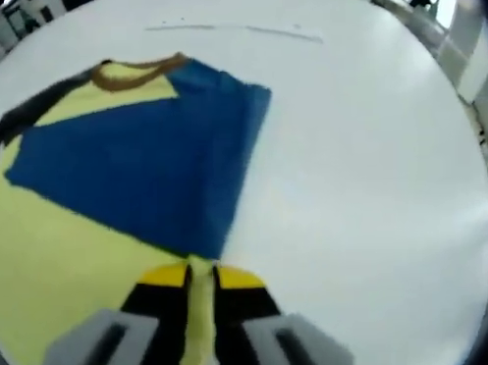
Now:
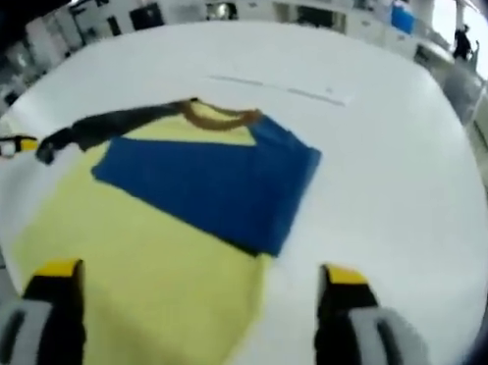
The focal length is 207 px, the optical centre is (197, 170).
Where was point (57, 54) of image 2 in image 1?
out of view
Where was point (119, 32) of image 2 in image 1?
[51, 18]
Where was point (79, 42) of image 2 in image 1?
[15, 42]
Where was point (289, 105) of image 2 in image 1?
[252, 43]
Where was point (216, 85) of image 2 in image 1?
[157, 37]
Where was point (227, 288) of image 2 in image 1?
hidden
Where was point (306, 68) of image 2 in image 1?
[263, 7]
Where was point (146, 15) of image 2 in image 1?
out of view
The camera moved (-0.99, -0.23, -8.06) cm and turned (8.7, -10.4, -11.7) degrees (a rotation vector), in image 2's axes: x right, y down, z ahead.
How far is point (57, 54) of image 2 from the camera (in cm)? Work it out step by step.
In image 1: out of view, so can't triangulate
Estimated depth ≈ 412.3 cm
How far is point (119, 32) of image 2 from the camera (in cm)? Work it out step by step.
In image 1: (51, 18)
Lens distortion: too large to triangulate
Estimated depth ≈ 258.1 cm
